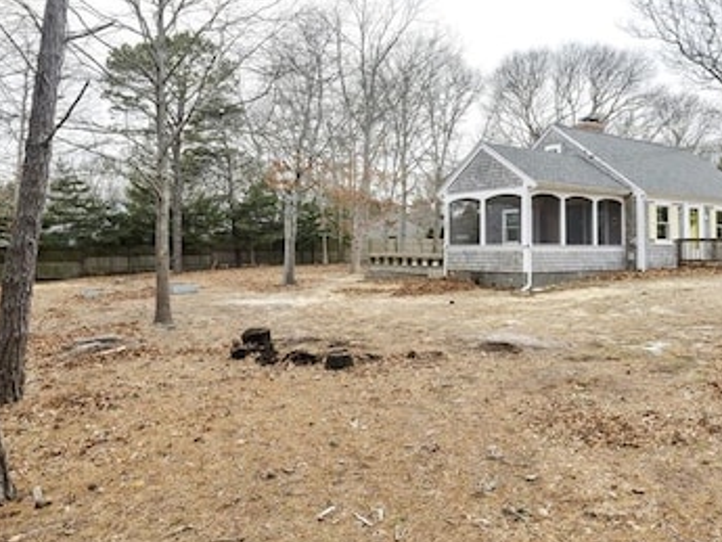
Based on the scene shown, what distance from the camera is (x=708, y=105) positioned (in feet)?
99.6

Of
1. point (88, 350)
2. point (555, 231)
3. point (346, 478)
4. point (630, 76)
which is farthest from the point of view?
point (630, 76)

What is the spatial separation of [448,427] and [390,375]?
5.27 feet

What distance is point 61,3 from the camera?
5.38m

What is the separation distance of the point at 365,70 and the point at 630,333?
1782cm

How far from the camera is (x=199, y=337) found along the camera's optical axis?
868 centimetres

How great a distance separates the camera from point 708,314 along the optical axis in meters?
9.12

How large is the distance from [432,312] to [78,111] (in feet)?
31.2

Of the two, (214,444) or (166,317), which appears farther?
(166,317)

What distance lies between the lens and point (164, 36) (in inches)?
430

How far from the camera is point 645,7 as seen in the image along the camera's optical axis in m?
9.70

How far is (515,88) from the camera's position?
3137 centimetres

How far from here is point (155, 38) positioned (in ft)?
34.7

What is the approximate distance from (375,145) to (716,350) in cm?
2141

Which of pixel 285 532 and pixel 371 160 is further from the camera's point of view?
pixel 371 160

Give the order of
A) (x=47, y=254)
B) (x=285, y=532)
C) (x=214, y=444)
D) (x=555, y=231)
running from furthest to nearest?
1. (x=47, y=254)
2. (x=555, y=231)
3. (x=214, y=444)
4. (x=285, y=532)

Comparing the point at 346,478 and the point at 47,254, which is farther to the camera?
the point at 47,254

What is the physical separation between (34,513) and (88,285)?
1806 centimetres

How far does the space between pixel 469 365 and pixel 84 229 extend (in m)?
23.1

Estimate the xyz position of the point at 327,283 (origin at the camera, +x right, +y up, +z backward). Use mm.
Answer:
(-1013, -403, -19067)

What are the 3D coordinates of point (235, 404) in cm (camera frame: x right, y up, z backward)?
(-104, -114, -496)

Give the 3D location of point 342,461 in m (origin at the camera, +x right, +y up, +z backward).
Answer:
(-0.10, -1.22, -3.67)

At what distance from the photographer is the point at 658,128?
3136 cm
